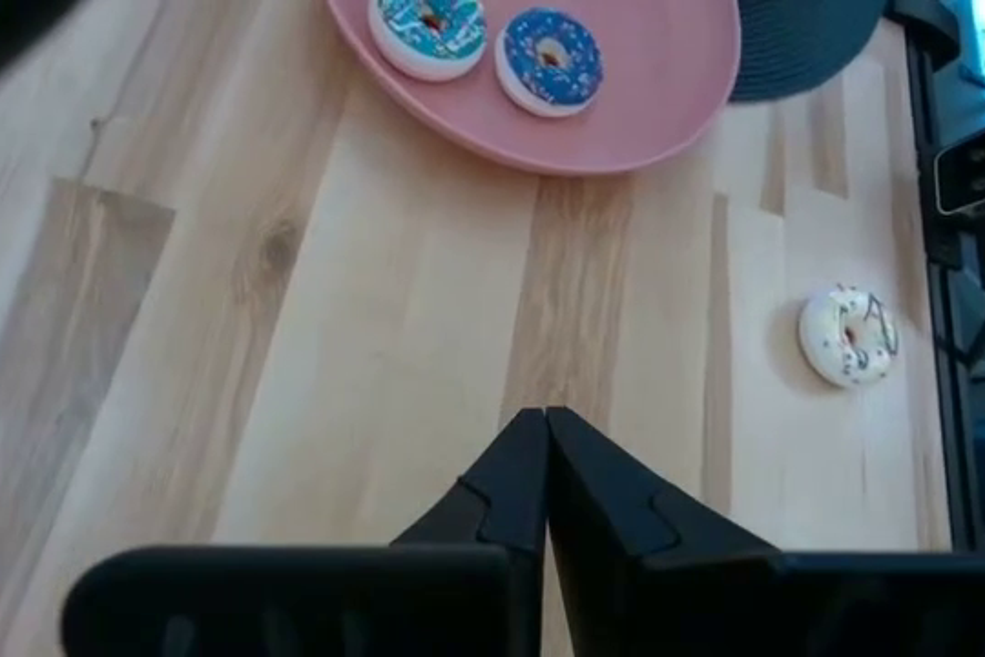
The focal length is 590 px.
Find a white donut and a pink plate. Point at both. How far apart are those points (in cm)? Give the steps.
White donut: pixel (849, 338), depth ≈ 28.0 cm
Pink plate: pixel (666, 39), depth ≈ 29.0 cm
Difference in the image plane ≈ 17.0 cm
Depth difference = 29.0 - 28.0 = 1.0 cm
Distance = √(difference in the image plane² + depth difference²) = √(17.0² + 1.0²) = 17.0 cm
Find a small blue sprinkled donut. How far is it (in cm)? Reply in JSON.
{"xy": [549, 66], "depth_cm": 25.2}
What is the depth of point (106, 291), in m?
0.20
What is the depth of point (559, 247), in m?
0.26
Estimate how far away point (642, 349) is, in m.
0.26
